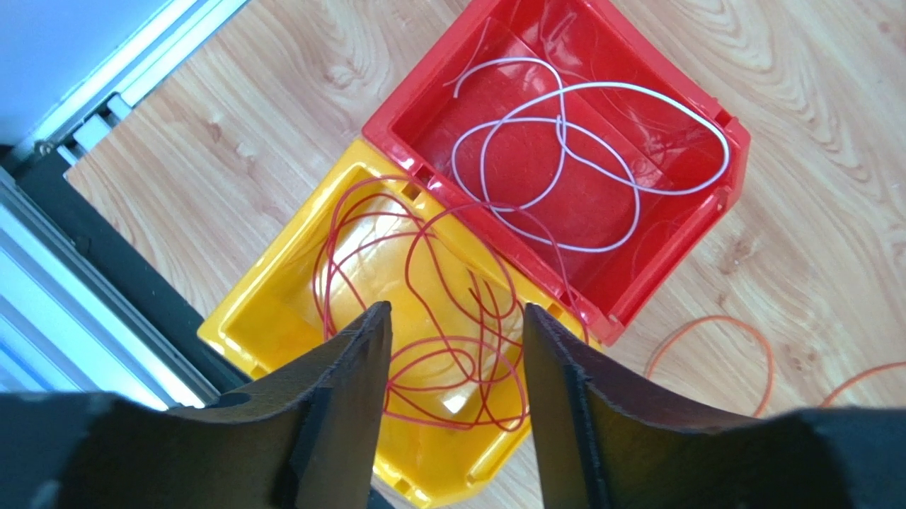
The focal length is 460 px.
(1) Would cropping away the right half of this picture keep the part of the red bin near x=680, y=95 in view?
Solution: No
(2) If the two vertical halves of the frame changed places, would the part of the red bin near x=680, y=95 be found to the left of the centre line?
Solution: Yes
